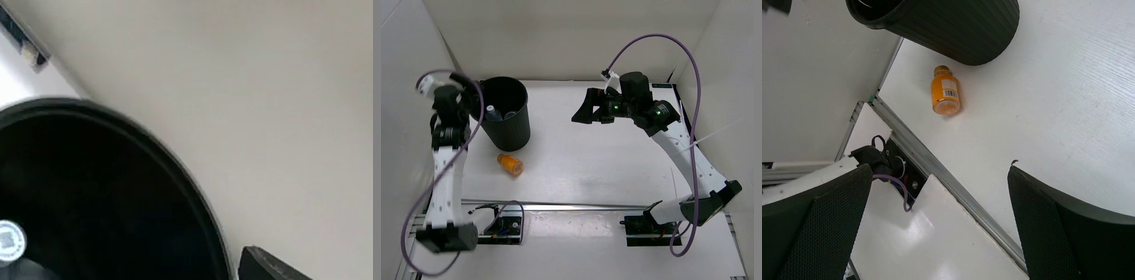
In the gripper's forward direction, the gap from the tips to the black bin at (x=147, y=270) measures 124 millimeters.
